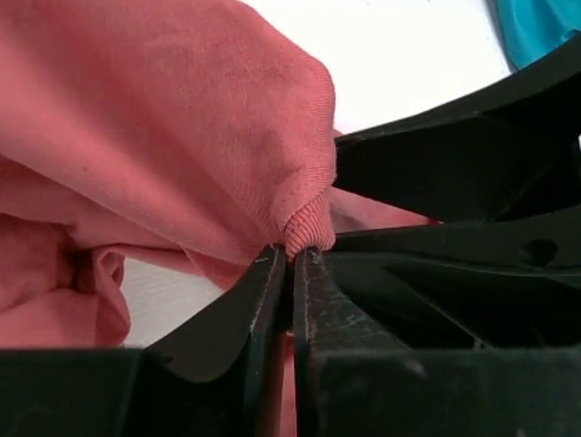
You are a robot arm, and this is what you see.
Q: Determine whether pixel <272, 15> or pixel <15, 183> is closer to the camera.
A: Pixel <15, 183>
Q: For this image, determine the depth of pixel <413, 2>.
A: 394 millimeters
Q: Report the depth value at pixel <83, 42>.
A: 166 millimeters
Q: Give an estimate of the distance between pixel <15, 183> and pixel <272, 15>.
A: 190 millimeters
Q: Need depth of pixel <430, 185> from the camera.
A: 191 millimeters
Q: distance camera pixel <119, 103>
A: 173 millimeters
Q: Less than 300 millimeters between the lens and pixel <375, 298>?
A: Yes
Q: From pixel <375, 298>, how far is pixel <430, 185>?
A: 50 millimeters
